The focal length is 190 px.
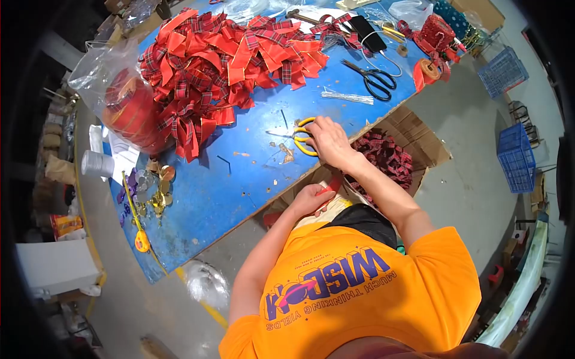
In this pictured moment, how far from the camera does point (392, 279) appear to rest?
0.614 ft

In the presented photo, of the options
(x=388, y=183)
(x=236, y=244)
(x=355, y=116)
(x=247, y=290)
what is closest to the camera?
(x=247, y=290)

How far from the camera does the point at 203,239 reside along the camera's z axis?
449 mm

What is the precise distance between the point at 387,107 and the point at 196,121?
0.540 m

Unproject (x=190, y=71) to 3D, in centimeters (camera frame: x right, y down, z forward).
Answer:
(-24.1, -25.7, 33.7)

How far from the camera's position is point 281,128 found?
0.470 m

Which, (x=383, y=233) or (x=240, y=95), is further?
(x=240, y=95)

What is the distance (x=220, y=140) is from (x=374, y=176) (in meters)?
0.401

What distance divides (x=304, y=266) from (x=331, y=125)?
30.0 cm

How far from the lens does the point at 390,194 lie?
361mm

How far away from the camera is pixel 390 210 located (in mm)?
370

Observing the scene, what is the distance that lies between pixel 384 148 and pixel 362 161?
77.7 cm

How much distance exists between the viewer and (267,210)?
644 millimetres

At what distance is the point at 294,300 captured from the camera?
0.682 feet

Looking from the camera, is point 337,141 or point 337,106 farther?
point 337,106

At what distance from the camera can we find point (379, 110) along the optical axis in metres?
0.463

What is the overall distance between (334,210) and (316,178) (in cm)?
10.7

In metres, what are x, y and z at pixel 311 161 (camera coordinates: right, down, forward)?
(0.050, -0.043, 0.457)

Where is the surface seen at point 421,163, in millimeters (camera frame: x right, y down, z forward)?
(779, -93, 899)

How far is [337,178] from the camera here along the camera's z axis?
55.1 centimetres

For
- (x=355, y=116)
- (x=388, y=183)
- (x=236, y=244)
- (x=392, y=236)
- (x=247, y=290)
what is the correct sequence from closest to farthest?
(x=247, y=290)
(x=388, y=183)
(x=392, y=236)
(x=355, y=116)
(x=236, y=244)

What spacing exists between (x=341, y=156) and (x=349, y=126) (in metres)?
0.134

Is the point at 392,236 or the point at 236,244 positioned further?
the point at 236,244
